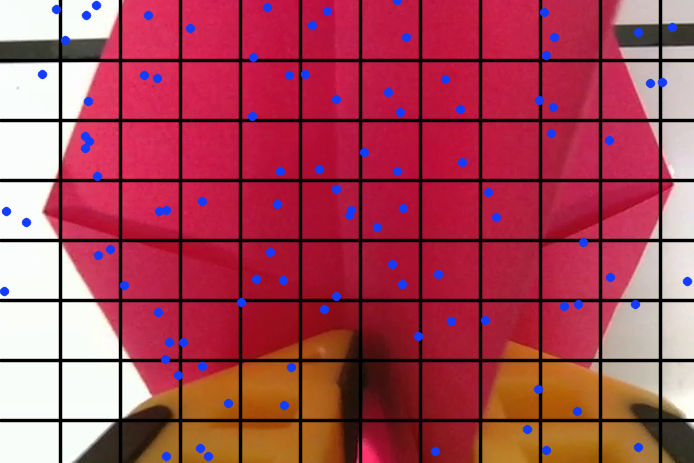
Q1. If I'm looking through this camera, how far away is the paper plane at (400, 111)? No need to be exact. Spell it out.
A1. seven centimetres

